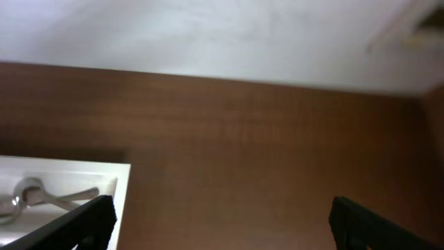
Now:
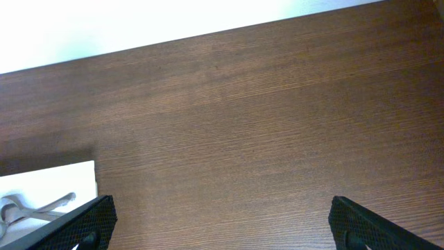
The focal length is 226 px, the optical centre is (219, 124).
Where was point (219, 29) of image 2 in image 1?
[256, 81]
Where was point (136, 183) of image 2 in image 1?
[158, 194]
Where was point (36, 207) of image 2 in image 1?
[58, 195]
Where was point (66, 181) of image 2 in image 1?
[96, 177]
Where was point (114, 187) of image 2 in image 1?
[139, 192]
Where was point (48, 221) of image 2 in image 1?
[66, 211]
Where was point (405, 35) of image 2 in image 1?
[397, 124]
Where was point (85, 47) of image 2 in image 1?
[142, 64]
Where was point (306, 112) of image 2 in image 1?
[315, 166]
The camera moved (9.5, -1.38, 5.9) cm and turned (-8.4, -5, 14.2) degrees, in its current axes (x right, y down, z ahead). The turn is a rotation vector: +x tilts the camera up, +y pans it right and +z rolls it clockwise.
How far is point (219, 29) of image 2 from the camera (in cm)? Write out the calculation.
Same point in image 1: (256, 81)
Lens distortion: small
With the camera's turn undone = (256, 81) rotated by (8.4, 5, -14.2) degrees = (262, 34)
Shift in x = 262 − 219 = 43 px
Pixels from centre = 262 − 219 = 43 px
Depth = (focal length × move right − pixels from centre × move ahead) ÷ shift = (226 × 9.5 − 43 × 5.9) ÷ 43 = (2147 − 253.7) ÷ 43 = 1893.3 ÷ 43 = 44.0 cm
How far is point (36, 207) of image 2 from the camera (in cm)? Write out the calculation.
Same point in image 1: (58, 195)
Lens distortion: small
With the camera's turn undone = (58, 195) rotated by (8.4, 5, -14.2) degrees = (108, 189)
Shift in x = 108 − 36 = 72 px
Pixels from centre = 108 − 219 = -111 px
Depth = (focal length × move right − pixels from centre × move ahead) ÷ shift = (226 × 9.5 − (-111) × 5.9) ÷ 72 = (2147 − (-654.9)) ÷ 72 = 2801.9 ÷ 72 = 38.9 cm
